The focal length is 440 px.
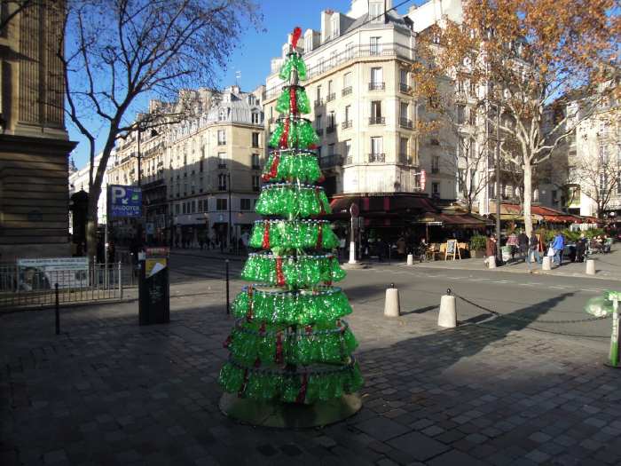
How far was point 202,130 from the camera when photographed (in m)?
57.5

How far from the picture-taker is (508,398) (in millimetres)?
5113

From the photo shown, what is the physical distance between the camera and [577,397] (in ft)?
17.0

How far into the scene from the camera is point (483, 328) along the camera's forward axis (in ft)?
28.7

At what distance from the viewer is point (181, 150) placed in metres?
63.3

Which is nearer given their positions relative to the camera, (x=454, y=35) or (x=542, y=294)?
(x=542, y=294)

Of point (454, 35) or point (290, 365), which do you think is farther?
point (454, 35)

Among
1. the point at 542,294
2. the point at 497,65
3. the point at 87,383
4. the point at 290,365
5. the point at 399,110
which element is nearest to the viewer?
the point at 290,365

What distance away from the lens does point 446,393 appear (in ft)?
17.3

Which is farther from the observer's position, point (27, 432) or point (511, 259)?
point (511, 259)

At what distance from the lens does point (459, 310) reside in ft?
35.6

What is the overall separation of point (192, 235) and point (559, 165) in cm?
4491

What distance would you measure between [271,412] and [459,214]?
31.4 m

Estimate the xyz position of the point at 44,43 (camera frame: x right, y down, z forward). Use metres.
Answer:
(-11.51, -8.18, 19.20)

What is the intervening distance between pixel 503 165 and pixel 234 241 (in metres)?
26.6

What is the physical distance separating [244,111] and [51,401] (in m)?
54.9

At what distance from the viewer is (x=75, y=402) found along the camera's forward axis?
497 cm

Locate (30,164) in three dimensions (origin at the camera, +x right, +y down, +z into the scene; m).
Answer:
(-11.69, -2.85, 18.52)

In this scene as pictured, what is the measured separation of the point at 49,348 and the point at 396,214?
26.9m

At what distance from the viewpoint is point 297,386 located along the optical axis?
4363mm

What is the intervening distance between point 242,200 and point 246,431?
52939 mm

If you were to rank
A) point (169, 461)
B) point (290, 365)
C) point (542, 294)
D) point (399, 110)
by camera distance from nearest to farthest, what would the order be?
1. point (169, 461)
2. point (290, 365)
3. point (542, 294)
4. point (399, 110)

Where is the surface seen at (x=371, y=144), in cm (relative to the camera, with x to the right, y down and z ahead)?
(484, -706, 3531)
